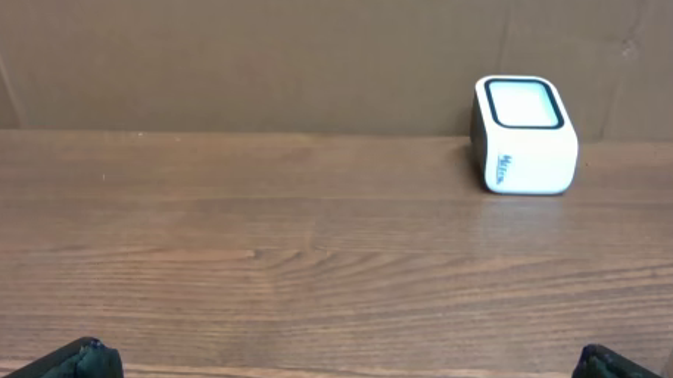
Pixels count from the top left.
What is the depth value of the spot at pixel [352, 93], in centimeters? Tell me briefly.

Its depth is about 62.6cm.

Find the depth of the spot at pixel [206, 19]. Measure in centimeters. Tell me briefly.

59.7cm or so.

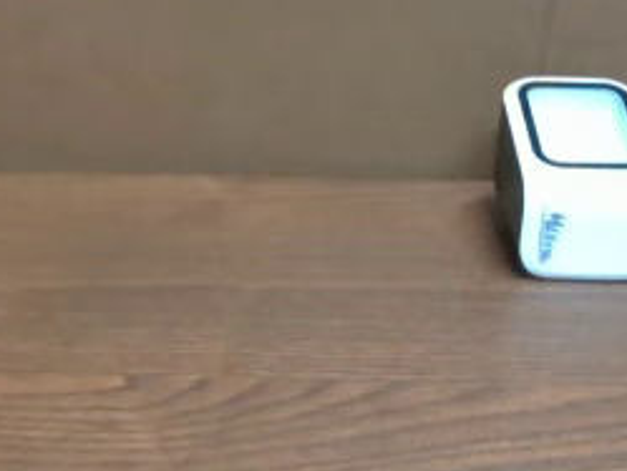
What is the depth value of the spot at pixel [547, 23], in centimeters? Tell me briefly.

Its depth is about 59.5cm.

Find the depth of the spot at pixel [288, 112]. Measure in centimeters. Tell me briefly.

63.4cm or so.

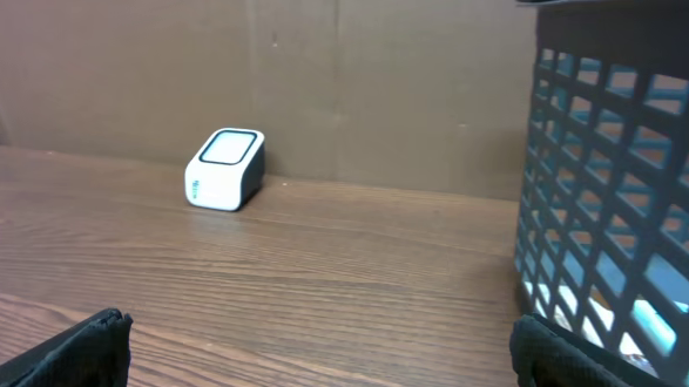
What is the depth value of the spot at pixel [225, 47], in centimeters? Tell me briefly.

Its depth is about 61.6cm.

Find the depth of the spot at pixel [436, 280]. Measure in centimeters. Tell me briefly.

41.8cm or so.

